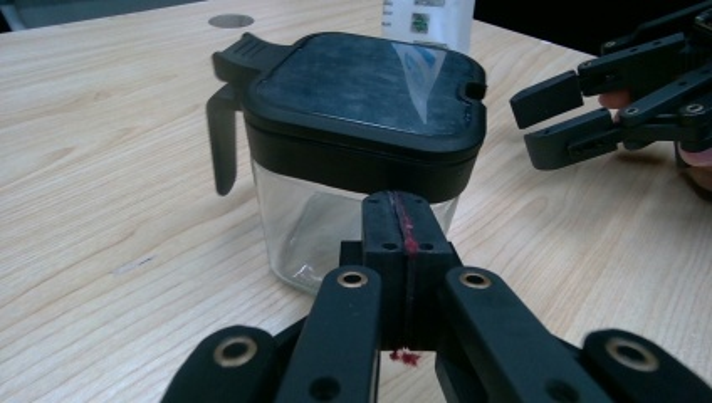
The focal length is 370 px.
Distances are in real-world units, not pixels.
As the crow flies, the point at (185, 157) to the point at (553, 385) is 22.7 centimetres.
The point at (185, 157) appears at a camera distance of 22.5 centimetres.
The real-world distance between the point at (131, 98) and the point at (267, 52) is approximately 19.8 centimetres.
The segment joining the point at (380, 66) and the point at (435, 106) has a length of 3.2 centimetres.
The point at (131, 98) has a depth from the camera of 27.2 centimetres.
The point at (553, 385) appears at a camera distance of 4.8 centimetres.
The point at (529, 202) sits 21.3 centimetres from the camera.
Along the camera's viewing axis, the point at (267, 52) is 13.1 centimetres out.
